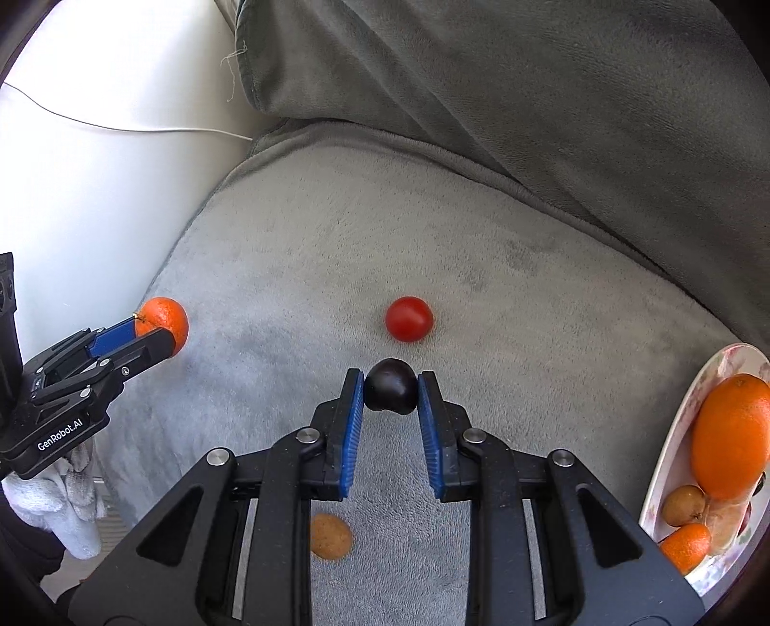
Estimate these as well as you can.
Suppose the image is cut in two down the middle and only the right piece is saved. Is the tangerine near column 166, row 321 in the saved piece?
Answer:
no
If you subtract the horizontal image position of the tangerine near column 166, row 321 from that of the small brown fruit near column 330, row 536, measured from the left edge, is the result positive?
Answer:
yes
